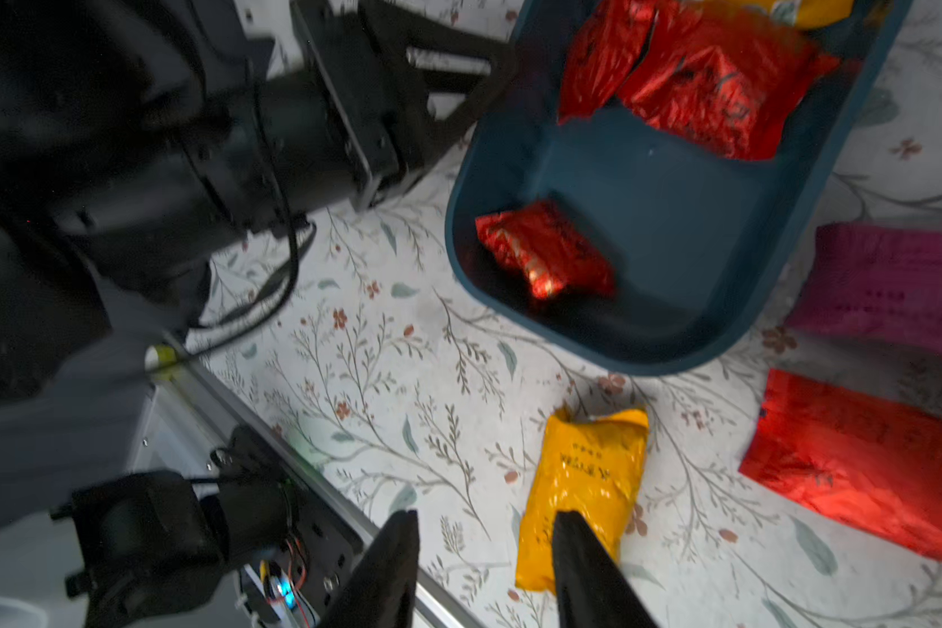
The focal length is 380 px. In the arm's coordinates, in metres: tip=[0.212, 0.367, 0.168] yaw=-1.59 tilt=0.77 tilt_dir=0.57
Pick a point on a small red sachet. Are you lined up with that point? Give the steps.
Small red sachet: pixel (543, 255)
Spot straight below the gripper: (599, 451)
Offset right in the picture ≈ -0.026 m
Offset up in the picture ≈ 0.100 m
Picture right, in the arm's axes = (cos(yaw), sin(yaw)) = (cos(-1.59), sin(-1.59)) = (-0.019, -1.000)
Picture up, in the arm's axes = (-sin(yaw), cos(yaw)) = (1.000, -0.019)
Move = offset right × picture right + offset up × picture up = -0.026 × (-0.019, -1.000) + 0.100 × (1.000, -0.019) = (0.100, 0.024) m
New position = tip + move = (0.212, 0.367) + (0.100, 0.024) = (0.312, 0.391) m
Distance to move = √(0.100² + 0.024²) = 0.103 m
Lined up (within 0.02 m)? 0.103 ≥ 0.02, so no
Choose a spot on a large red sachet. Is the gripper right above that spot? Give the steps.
Large red sachet: pixel (903, 469)
Spot straight below the gripper: (599, 451)
Offset right in the picture ≈ 0.120 m
Offset up in the picture ≈ 0.001 m
Picture right, in the arm's axes = (cos(yaw), sin(yaw)) = (cos(-1.59), sin(-1.59)) = (-0.019, -1.000)
Picture up, in the arm's axes = (-sin(yaw), cos(yaw)) = (1.000, -0.019)
Move = offset right × picture right + offset up × picture up = 0.120 × (-0.019, -1.000) + 0.001 × (1.000, -0.019) = (-0.001, -0.120) m
New position = tip + move = (0.212, 0.367) + (-0.001, -0.120) = (0.211, 0.247) m
Distance to move = √((-0.001)² + (-0.120)²) = 0.120 m
Lined up (within 0.02 m)? 0.120 ≥ 0.02, so no
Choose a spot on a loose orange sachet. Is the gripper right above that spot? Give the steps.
Loose orange sachet: pixel (585, 480)
Spot straight below the gripper: (599, 451)
Offset right in the picture ≈ -0.008 m
Offset up in the picture ≈ -0.014 m
Picture right, in the arm's axes = (cos(yaw), sin(yaw)) = (cos(-1.59), sin(-1.59)) = (-0.019, -1.000)
Picture up, in the arm's axes = (-sin(yaw), cos(yaw)) = (1.000, -0.019)
Move = offset right × picture right + offset up × picture up = -0.008 × (-0.019, -1.000) + (-0.014) × (1.000, -0.019) = (-0.014, 0.008) m
New position = tip + move = (0.212, 0.367) + (-0.014, 0.008) = (0.198, 0.375) m
Distance to move = √((-0.014)² + 0.008²) = 0.016 m
Lined up (within 0.02 m)? 0.016 < 0.02, so yes
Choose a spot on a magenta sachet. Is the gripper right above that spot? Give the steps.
Magenta sachet: pixel (924, 297)
Spot straight below the gripper: (599, 451)
Offset right in the picture ≈ 0.129 m
Offset up in the picture ≈ 0.065 m
Picture right, in the arm's axes = (cos(yaw), sin(yaw)) = (cos(-1.59), sin(-1.59)) = (-0.019, -1.000)
Picture up, in the arm's axes = (-sin(yaw), cos(yaw)) = (1.000, -0.019)
Move = offset right × picture right + offset up × picture up = 0.129 × (-0.019, -1.000) + 0.065 × (1.000, -0.019) = (0.063, -0.130) m
New position = tip + move = (0.212, 0.367) + (0.063, -0.130) = (0.275, 0.237) m
Distance to move = √(0.063² + (-0.130)²) = 0.144 m
Lined up (within 0.02 m)? 0.144 ≥ 0.02, so no
